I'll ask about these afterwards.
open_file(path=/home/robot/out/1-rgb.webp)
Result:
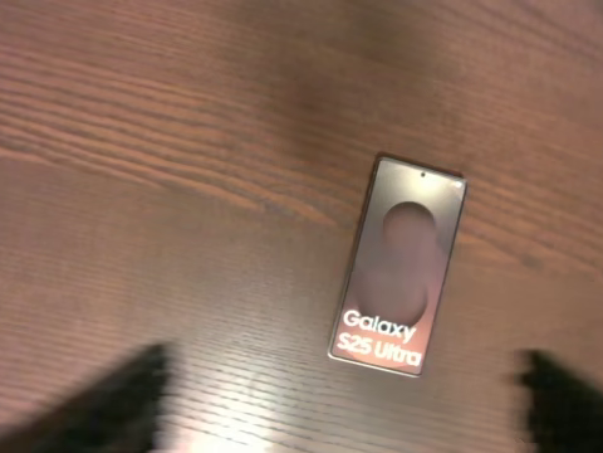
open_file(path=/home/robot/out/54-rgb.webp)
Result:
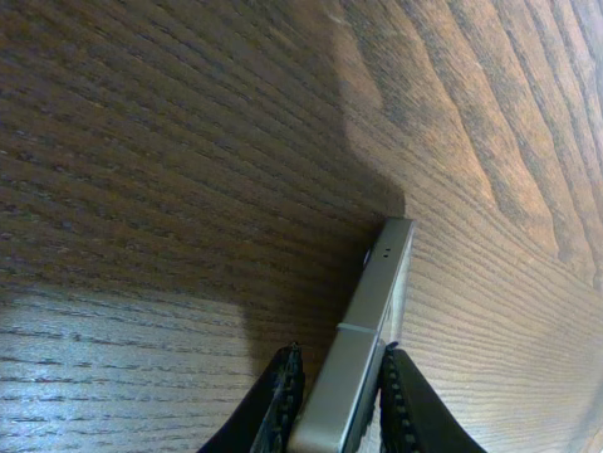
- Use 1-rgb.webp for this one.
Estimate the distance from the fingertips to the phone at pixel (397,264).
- Around 23.6 cm
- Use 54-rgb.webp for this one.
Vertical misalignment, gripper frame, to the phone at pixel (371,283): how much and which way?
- 1.5 cm up
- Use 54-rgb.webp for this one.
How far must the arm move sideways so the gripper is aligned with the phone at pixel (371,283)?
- 0.5 cm to the right
